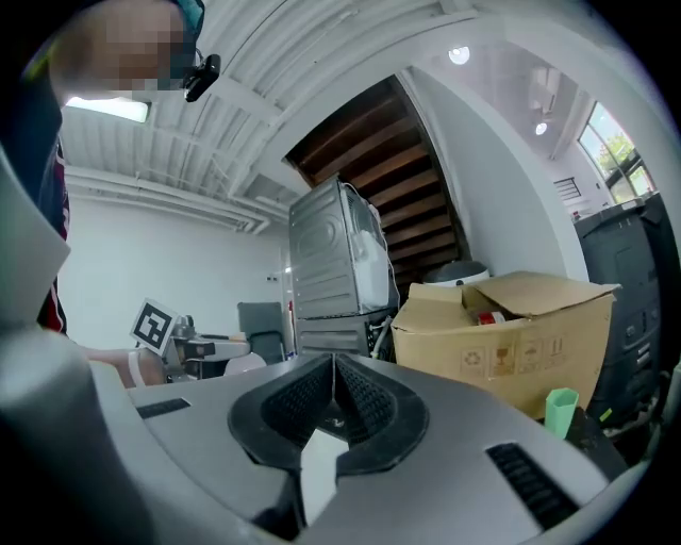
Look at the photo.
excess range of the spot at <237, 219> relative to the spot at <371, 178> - 0.42 metres
